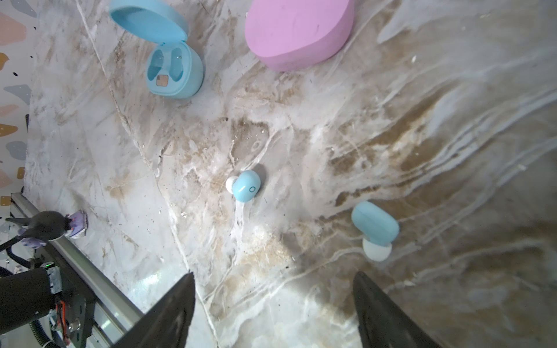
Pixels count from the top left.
Q: Does the blue charging case at x=148, y=18 show up to the right of the hand in the frame?
(A) No
(B) Yes
A: A
Q: Pretend the robot grabs the blue charging case at x=148, y=18 and brings it to the pink case at x=296, y=32. Does the gripper carry it left or right in the frame?
(A) left
(B) right
A: B
